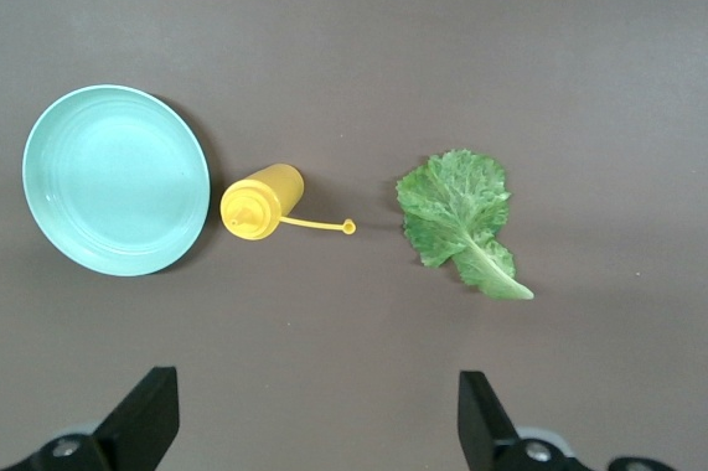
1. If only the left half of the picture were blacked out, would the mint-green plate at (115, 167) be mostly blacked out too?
yes
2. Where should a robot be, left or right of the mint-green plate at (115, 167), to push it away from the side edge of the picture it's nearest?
left
